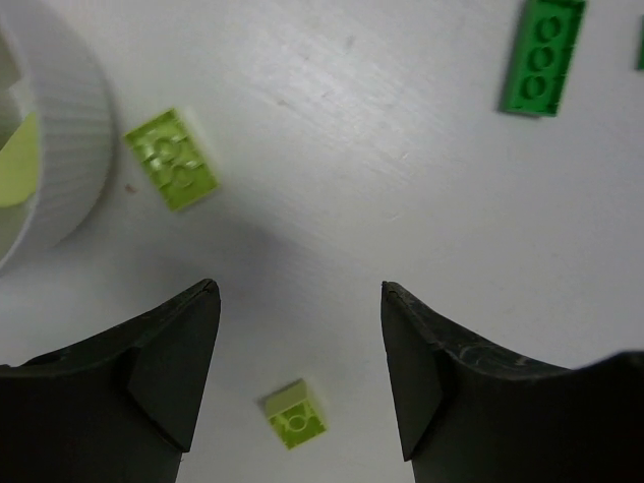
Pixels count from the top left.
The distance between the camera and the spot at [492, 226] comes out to 10.6 inches.
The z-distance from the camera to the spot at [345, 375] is 11.2 inches.
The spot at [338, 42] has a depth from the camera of 8.9 inches.
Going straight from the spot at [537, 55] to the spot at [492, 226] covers 4.1 inches.
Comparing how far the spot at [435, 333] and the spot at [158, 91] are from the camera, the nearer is the spot at [435, 333].
